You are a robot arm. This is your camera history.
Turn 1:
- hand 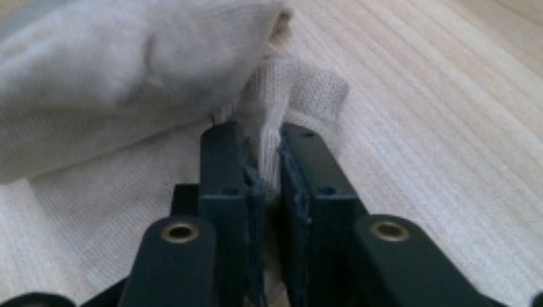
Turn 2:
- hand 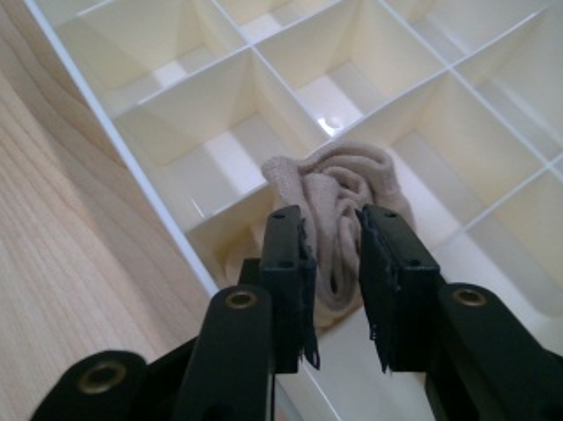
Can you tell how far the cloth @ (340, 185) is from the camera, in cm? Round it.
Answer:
11 cm.
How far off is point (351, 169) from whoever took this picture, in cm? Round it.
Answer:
12 cm.
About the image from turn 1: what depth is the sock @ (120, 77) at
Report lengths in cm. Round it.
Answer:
8 cm.
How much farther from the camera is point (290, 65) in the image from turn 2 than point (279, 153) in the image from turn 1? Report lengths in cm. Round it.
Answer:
10 cm.
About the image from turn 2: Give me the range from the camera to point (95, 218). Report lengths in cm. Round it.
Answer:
19 cm.
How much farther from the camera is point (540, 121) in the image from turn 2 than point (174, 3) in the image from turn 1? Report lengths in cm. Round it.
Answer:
12 cm.
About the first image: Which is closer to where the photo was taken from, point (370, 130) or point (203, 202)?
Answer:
Point (203, 202).
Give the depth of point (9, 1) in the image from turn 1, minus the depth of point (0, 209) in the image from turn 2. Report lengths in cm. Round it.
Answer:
-5 cm.
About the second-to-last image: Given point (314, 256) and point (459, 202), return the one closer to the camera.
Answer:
Point (314, 256).
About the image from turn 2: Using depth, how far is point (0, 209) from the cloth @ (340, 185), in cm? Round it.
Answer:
17 cm.
